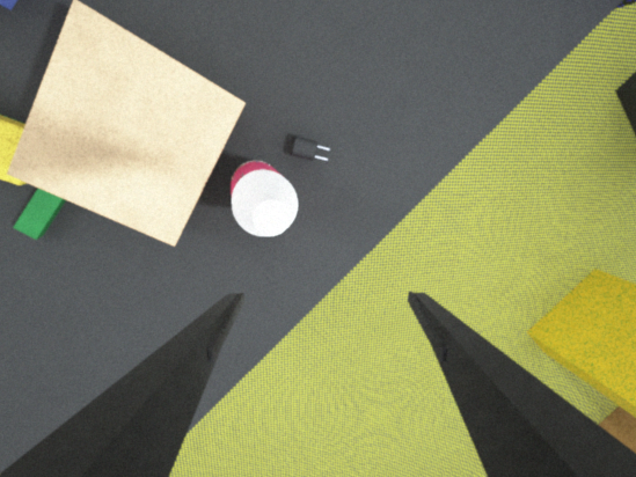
What is the direct line distance between the spot at column 15, row 230 and the plug seen at column 304, row 148?
Answer:
354 mm
What is the direct line distance between the box seen at column 123, row 127 and the spot at column 377, row 119?
Answer:
302 mm
What is the direct line distance between the block seen at column 39, row 213 and the bottle seen at column 257, row 191?
Answer:
275 mm
